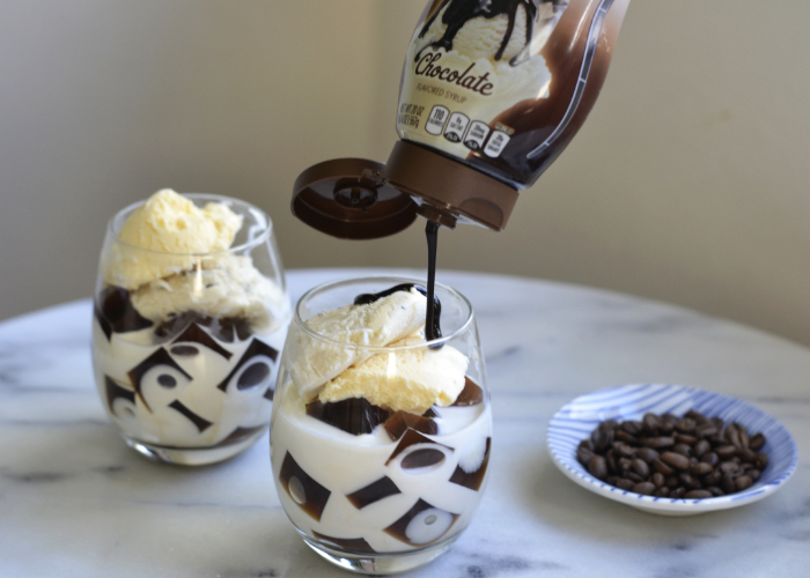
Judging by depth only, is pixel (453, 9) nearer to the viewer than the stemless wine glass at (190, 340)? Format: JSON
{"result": true}
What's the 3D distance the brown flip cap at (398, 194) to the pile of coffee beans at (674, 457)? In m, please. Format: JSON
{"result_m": 0.169}
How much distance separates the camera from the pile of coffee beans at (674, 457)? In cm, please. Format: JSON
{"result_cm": 54.2}
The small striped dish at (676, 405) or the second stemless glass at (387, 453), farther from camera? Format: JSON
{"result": "small striped dish"}
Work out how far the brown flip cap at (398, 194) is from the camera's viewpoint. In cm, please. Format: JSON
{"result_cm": 50.8}
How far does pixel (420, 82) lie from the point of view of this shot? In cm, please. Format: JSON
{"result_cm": 44.9}
